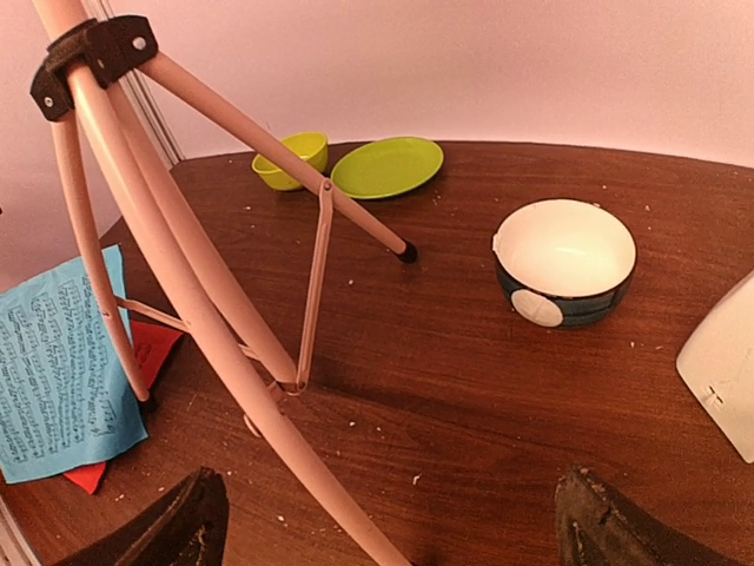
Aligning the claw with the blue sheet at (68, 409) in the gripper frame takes 12.6in to the left and 6.1in down.
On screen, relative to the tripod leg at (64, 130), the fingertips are lower.
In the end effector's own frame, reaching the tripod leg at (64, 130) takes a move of 5.9in to the left, 3.8in up and 3.5in forward.
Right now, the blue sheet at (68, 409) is 15.3in from the gripper tips.
